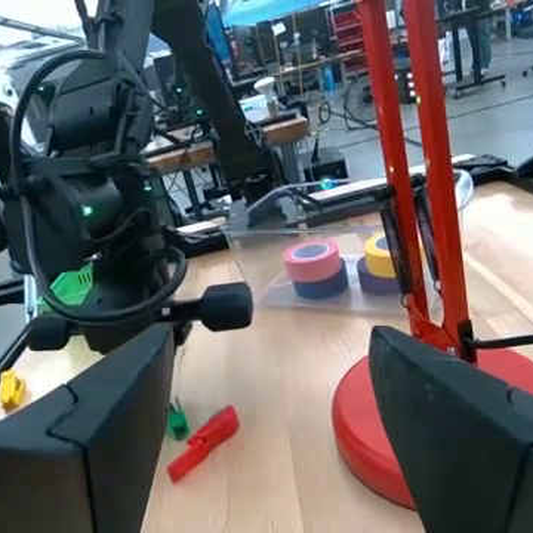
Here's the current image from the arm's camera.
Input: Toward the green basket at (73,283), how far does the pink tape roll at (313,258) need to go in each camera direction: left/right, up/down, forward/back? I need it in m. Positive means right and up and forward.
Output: [-0.199, -0.020, -0.121]
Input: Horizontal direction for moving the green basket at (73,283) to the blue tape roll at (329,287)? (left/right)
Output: right
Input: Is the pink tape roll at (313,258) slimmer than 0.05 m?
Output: yes
